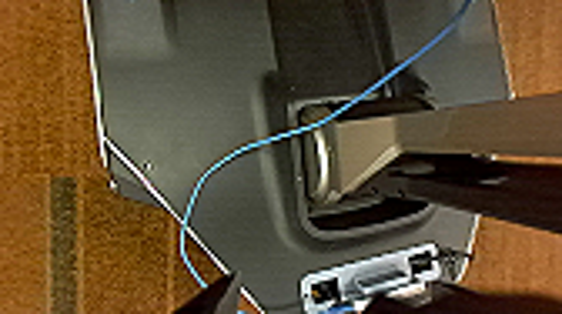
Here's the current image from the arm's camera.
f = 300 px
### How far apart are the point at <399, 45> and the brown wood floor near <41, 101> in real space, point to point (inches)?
26.1 in

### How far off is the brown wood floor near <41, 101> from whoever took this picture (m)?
0.587 m

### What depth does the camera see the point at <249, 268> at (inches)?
15.9 in

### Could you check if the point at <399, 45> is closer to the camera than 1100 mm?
yes

